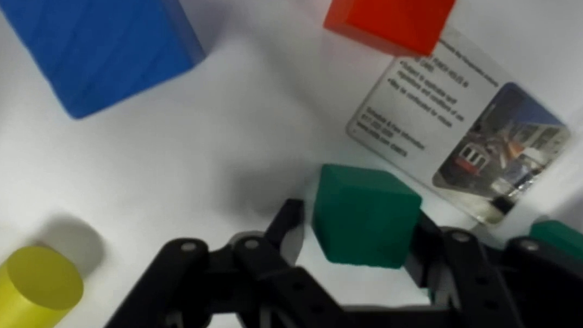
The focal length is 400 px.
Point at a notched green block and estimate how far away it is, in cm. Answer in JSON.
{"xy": [367, 203], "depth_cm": 13.1}
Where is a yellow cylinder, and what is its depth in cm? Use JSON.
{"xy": [22, 301], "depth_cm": 13.4}
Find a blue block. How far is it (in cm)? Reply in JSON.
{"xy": [99, 21], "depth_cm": 8.2}
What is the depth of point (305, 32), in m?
0.143
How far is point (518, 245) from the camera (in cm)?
12.0
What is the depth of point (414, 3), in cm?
11.5
